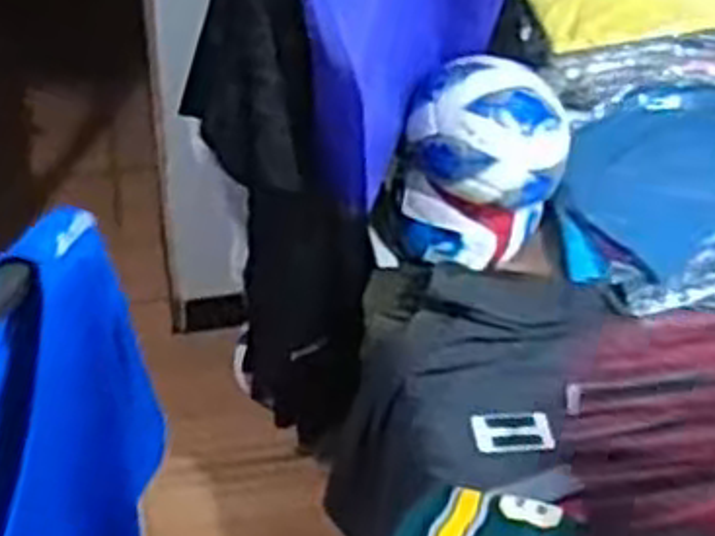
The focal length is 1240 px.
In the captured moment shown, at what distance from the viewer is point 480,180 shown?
1498mm

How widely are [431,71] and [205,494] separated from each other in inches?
30.77

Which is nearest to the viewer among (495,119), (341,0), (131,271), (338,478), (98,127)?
(341,0)

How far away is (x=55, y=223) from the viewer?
0.595 metres

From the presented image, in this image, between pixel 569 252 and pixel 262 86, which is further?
pixel 569 252

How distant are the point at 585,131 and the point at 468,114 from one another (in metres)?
0.258

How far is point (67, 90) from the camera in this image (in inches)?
105.89

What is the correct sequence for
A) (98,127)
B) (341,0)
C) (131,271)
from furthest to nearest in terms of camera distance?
(98,127) → (131,271) → (341,0)

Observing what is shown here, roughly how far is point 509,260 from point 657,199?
0.248 m

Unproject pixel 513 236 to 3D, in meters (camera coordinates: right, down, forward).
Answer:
(0.201, -0.041, 1.608)

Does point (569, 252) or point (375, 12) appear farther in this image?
point (569, 252)

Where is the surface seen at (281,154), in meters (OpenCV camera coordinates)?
(-0.088, -0.131, 1.436)

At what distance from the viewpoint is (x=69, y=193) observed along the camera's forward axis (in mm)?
2467

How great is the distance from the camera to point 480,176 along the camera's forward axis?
1496 millimetres

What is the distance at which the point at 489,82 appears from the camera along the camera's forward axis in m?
1.511

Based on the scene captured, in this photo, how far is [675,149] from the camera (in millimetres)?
1704

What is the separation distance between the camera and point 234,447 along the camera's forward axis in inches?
78.98

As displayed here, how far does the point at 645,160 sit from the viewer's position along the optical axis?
5.603ft

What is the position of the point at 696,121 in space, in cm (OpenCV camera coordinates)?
(46.1, -19.9, 169.7)

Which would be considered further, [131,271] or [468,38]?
[131,271]

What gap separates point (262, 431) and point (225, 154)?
712 mm

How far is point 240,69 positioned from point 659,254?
0.667 m

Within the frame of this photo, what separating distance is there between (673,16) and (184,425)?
3.274ft
